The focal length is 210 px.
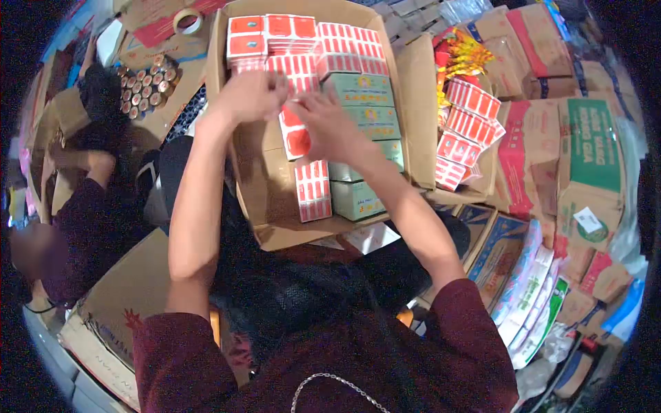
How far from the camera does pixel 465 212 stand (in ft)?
2.74

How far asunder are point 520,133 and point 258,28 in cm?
81.4

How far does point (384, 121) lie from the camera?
1.333 ft

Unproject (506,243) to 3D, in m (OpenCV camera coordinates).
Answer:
(0.694, 0.144, 0.616)

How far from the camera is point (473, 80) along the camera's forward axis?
0.39 meters

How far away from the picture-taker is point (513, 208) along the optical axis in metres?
0.64

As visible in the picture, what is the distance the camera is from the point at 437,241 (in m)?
0.29

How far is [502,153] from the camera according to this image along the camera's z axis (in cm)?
51.1

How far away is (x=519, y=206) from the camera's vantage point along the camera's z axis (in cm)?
59.5

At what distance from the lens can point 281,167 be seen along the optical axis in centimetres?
48.0

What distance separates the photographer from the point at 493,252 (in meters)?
0.65

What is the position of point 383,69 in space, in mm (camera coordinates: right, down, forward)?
(118, -305, 389)

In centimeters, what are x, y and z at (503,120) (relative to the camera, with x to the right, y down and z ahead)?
(65.0, -32.9, 54.9)
